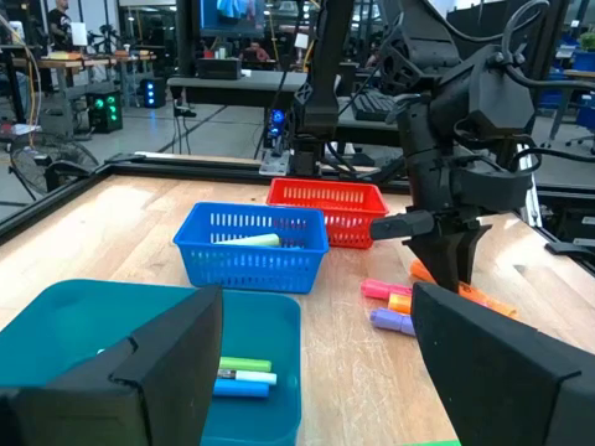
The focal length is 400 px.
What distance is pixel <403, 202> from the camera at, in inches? ~27.2 in.
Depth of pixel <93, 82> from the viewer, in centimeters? ~355.9 cm.
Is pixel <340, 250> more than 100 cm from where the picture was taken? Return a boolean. False
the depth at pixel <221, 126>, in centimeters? ~384.3 cm.
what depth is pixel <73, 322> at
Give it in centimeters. ~29.0 cm.
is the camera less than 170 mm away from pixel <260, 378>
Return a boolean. False
